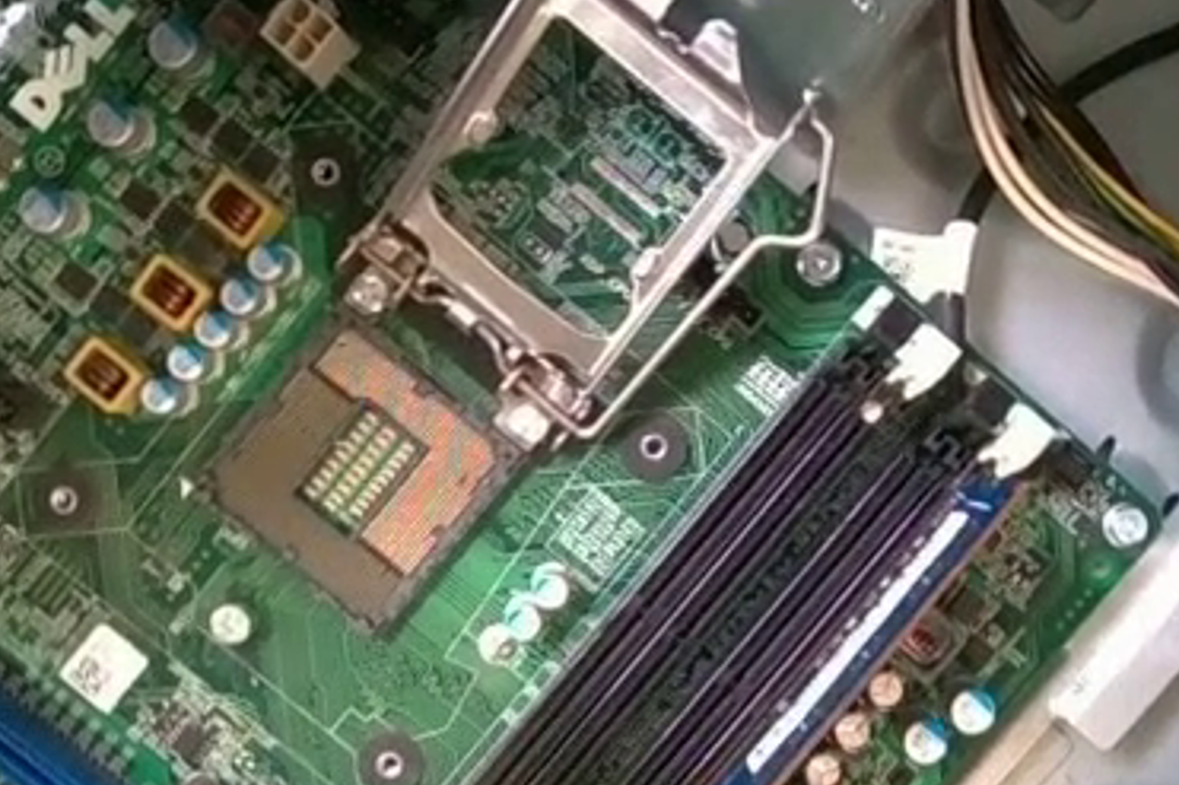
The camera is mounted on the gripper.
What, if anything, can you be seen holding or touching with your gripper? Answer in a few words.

Nothing; no gripper is visible

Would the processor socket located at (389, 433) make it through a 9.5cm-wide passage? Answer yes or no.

Yes.

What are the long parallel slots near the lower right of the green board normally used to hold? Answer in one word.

Memory

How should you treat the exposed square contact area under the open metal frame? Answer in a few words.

Avoid touching its delicate contacts

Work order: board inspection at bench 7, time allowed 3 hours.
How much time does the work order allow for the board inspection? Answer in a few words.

3 hours

